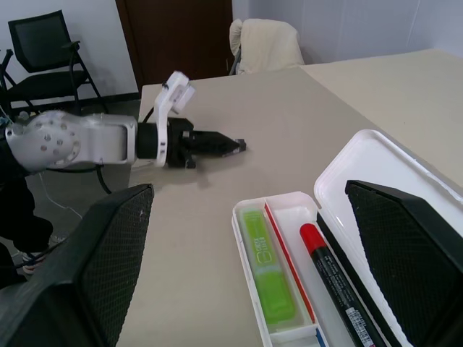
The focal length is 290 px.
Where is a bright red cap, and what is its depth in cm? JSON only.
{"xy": [312, 237], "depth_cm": 26.6}
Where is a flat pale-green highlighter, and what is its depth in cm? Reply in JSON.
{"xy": [270, 269], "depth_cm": 24.7}
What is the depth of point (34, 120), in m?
0.31
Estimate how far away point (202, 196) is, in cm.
34.7
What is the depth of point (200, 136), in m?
0.38
